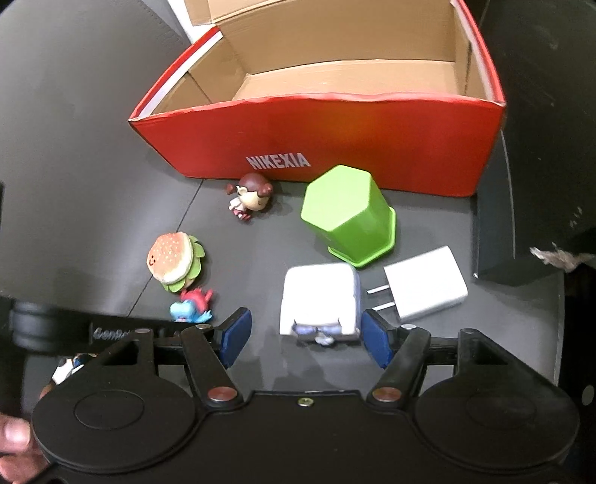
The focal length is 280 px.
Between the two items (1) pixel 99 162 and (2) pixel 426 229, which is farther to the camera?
(1) pixel 99 162

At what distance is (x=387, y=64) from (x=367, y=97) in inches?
8.11

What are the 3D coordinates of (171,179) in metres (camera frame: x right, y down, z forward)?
(-0.142, -0.070, 0.285)

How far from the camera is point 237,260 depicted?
0.749 ft

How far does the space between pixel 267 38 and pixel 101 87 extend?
0.210m

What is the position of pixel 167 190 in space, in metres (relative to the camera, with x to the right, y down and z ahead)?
(-0.145, -0.057, 0.282)

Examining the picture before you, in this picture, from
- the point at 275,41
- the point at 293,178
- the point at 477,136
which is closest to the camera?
the point at 477,136

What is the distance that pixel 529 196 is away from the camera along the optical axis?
0.141 metres

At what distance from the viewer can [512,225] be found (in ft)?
0.516

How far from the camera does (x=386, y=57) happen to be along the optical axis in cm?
26.7

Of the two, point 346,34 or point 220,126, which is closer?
point 220,126

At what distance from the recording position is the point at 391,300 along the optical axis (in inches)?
6.78

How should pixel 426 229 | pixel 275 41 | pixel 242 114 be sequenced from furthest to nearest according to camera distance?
pixel 275 41
pixel 426 229
pixel 242 114

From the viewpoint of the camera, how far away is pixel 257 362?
0.593 ft

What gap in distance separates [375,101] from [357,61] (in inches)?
8.70

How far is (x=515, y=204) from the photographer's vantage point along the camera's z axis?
0.161 metres

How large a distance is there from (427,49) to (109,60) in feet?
1.195

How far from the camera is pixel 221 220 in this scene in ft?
0.830

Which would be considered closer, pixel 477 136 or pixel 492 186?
pixel 477 136

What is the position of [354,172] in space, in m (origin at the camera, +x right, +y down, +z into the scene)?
(0.034, -0.042, 0.162)

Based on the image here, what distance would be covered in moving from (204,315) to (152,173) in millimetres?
177

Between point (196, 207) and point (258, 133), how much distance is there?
12.5 centimetres

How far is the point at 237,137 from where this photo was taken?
0.191 meters
